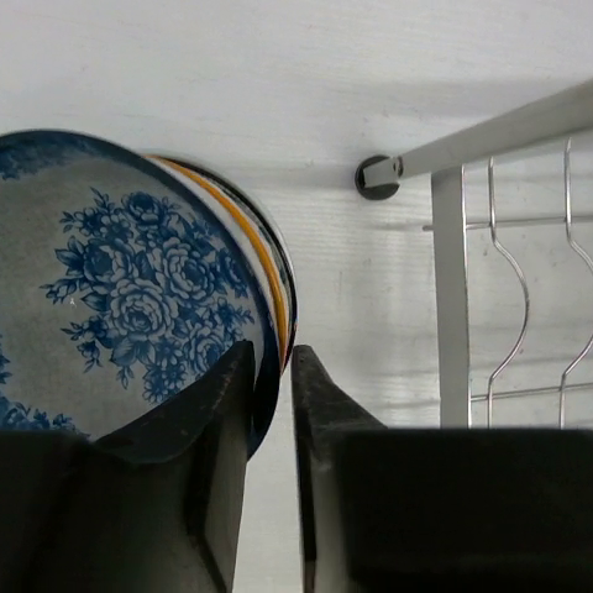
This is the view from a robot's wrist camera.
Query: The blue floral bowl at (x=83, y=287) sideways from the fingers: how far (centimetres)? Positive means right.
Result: -6.7
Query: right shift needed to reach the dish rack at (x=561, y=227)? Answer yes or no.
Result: yes
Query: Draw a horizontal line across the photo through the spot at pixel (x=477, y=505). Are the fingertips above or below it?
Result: above
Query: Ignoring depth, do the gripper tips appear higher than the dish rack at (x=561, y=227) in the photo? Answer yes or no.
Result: no
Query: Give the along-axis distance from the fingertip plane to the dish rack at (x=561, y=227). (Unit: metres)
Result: 0.126
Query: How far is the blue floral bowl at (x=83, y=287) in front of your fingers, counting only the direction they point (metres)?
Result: 0.029
